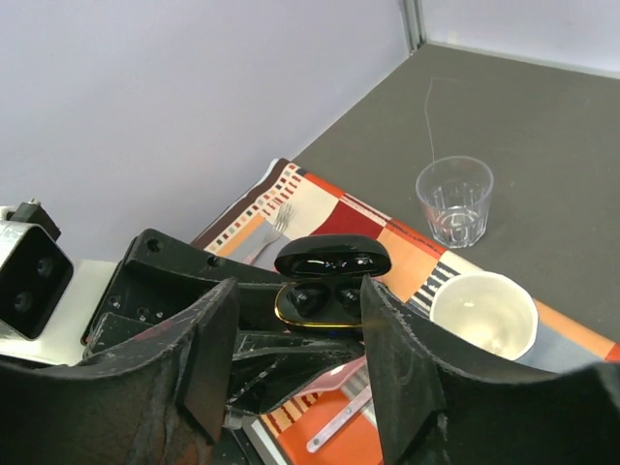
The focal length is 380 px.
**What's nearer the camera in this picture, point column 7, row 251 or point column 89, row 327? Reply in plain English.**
Between point column 89, row 327 and point column 7, row 251, the nearer to the camera turns out to be point column 7, row 251.

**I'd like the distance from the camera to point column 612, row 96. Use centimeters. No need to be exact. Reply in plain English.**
The picture puts point column 612, row 96 at a depth of 53 cm.

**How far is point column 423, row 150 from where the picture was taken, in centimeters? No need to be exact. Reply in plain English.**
The estimated depth of point column 423, row 150 from the camera is 60 cm.

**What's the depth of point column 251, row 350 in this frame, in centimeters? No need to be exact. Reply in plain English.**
From where the picture was taken, point column 251, row 350 is about 17 cm away.

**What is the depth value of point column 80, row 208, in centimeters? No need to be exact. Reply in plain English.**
Point column 80, row 208 has a depth from the camera of 55 cm.

